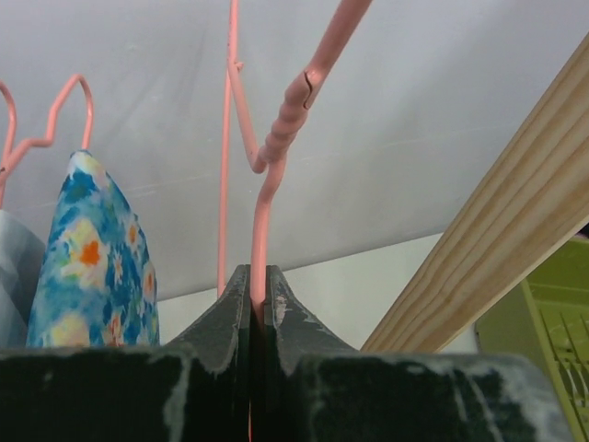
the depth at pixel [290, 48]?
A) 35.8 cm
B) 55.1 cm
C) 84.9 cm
A) 35.8 cm
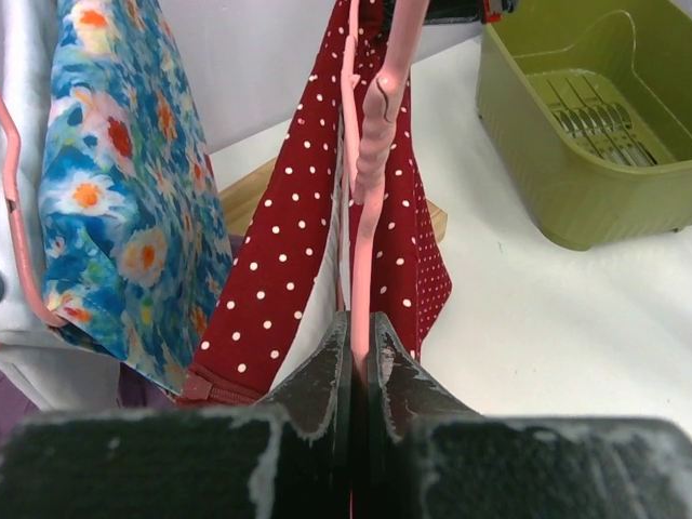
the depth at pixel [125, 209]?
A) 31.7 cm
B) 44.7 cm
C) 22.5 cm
C) 22.5 cm
